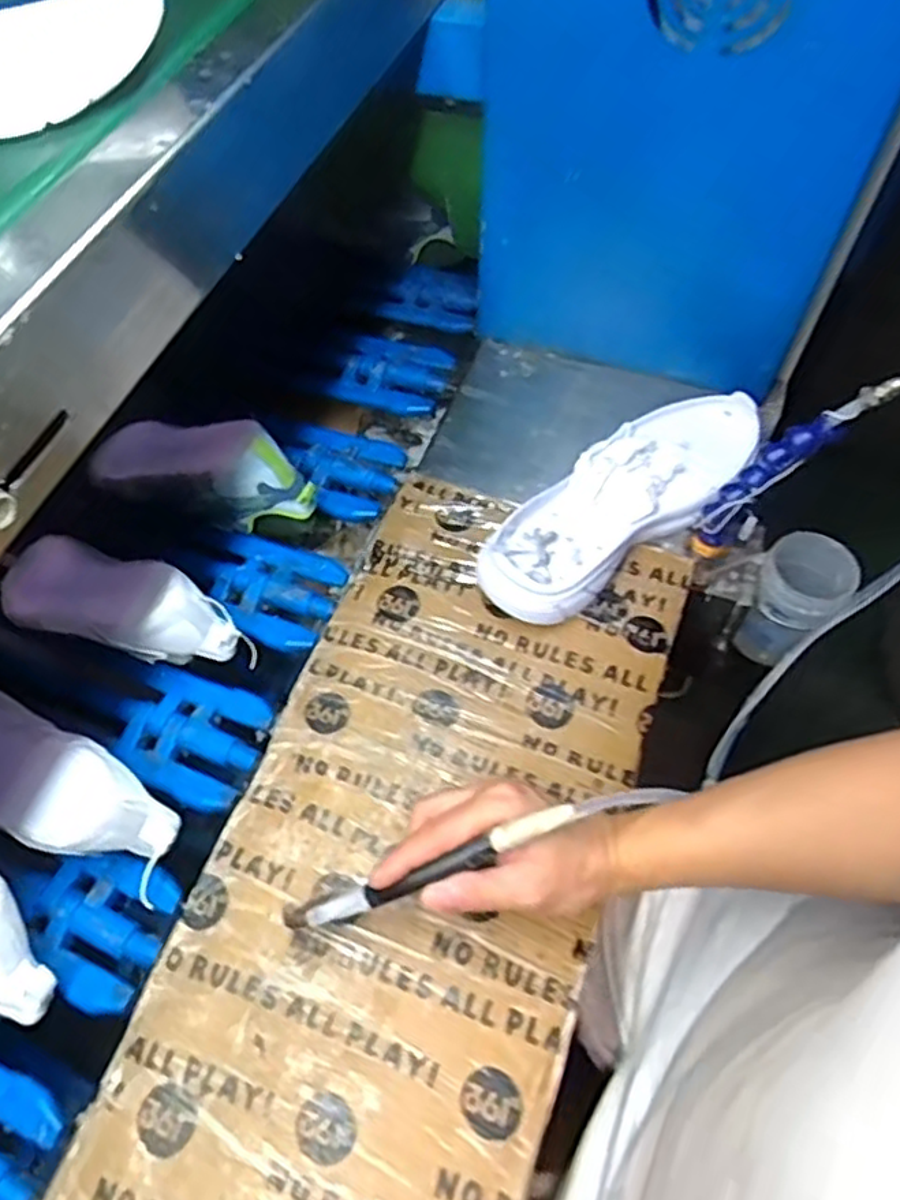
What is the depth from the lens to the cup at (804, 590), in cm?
73.2
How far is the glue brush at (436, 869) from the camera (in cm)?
47.2
